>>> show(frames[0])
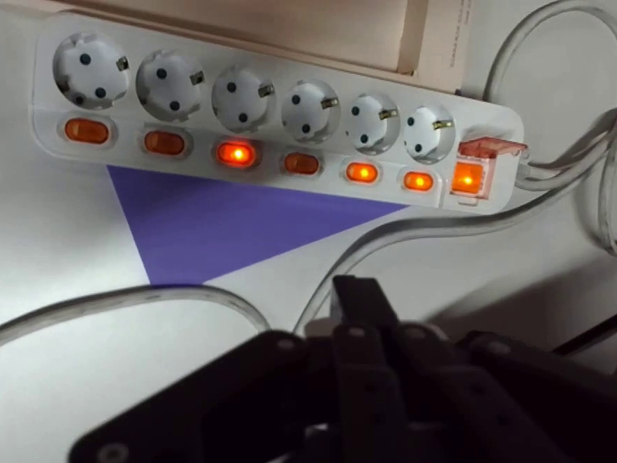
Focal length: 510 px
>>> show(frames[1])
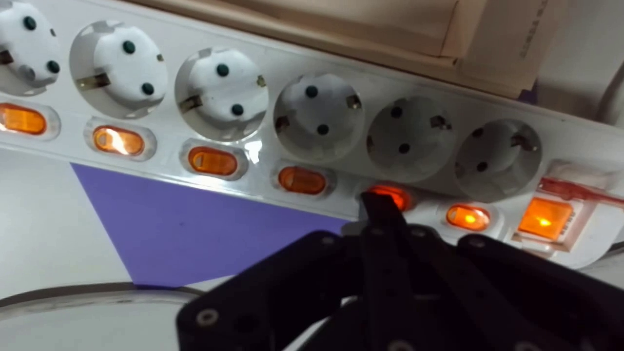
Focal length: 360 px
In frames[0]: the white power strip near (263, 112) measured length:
31.2 cm
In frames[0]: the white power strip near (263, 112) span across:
7.4 cm
